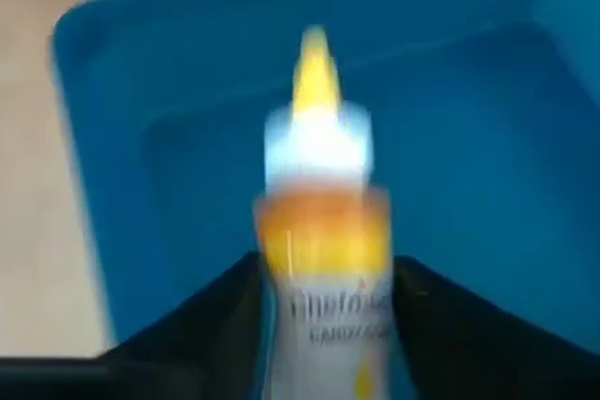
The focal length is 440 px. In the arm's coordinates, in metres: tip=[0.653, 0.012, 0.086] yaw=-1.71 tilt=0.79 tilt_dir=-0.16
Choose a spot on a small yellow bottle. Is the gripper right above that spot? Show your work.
Small yellow bottle: at (324, 261)
Going straight down, the gripper lands at: (324, 273)
Offset right in the picture ≈ -0.002 m
Offset up in the picture ≈ -0.002 m
Picture right, in the arm's axes = (cos(yaw), sin(yaw)) = (cos(-1.71), sin(-1.71)) = (-0.139, -0.990)
Picture up, in the arm's axes = (-sin(yaw), cos(yaw)) = (0.990, -0.139)
Move = offset right * picture right + offset up * picture up = -0.002 * (-0.139, -0.990) + (-0.002) * (0.990, -0.139) = (-0.002, 0.002) m
Target = tip + move = (0.653, 0.012) + (-0.002, 0.002) = (0.651, 0.014) m
Length of the move = sqrt((-0.002)^2 + 0.002^2) = 0.003 m
Lined up (within 0.02 m)? 0.003 < 0.02, so yes
